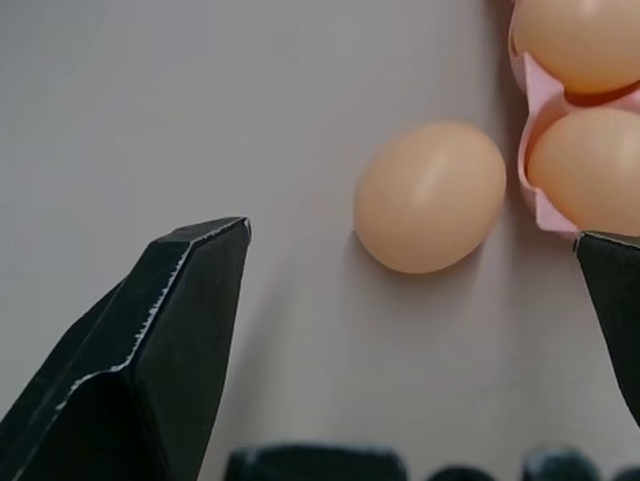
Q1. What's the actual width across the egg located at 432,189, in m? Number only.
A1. 0.045

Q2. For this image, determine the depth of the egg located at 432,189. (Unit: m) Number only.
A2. 0.137

